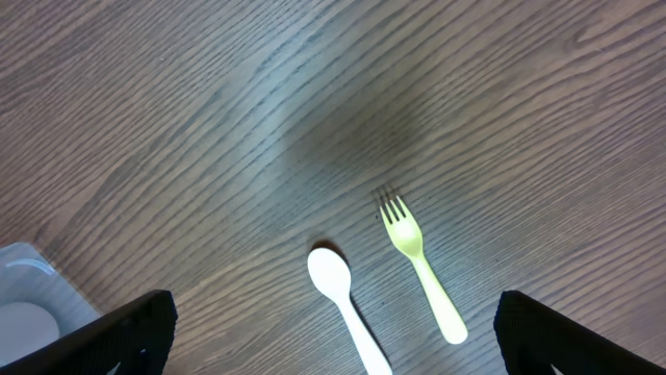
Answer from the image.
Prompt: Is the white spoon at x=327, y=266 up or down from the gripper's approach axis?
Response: down

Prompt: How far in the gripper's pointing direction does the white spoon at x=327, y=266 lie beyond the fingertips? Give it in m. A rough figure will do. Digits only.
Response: 0.16

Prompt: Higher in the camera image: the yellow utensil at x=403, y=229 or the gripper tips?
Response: the yellow utensil at x=403, y=229

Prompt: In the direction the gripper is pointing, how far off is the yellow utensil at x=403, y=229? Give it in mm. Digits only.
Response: 170

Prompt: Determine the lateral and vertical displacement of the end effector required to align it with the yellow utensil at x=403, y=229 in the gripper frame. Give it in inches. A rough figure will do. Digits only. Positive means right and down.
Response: (+2, +3)

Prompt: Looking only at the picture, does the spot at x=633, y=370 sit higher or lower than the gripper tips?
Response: lower

